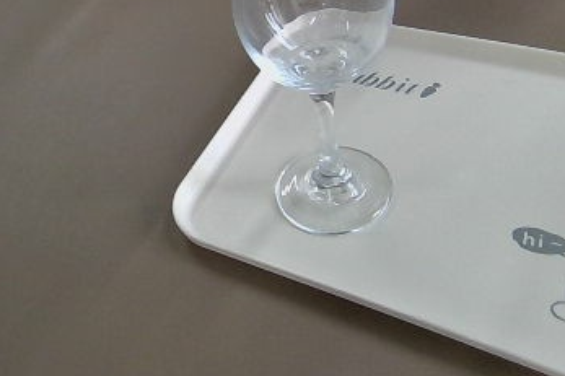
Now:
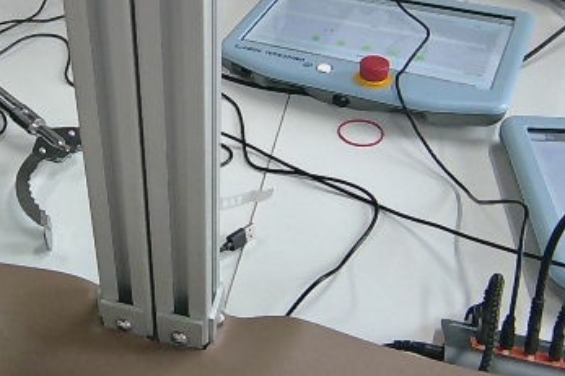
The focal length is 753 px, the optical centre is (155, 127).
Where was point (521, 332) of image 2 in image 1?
out of view
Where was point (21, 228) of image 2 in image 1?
out of view
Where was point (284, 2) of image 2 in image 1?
out of view
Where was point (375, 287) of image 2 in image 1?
out of view
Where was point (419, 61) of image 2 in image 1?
out of view
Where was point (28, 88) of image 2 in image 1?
out of view
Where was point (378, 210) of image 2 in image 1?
out of view
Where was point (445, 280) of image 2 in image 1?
out of view
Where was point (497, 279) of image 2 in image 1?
out of view
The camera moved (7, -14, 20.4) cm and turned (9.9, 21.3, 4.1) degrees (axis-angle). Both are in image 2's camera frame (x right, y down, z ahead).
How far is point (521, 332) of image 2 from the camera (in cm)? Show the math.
In image 1: out of view, so can't triangulate
Depth by eye ≈ 54.3 cm
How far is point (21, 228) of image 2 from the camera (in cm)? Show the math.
In image 1: out of view, so can't triangulate
Depth by eye ≈ 65.9 cm
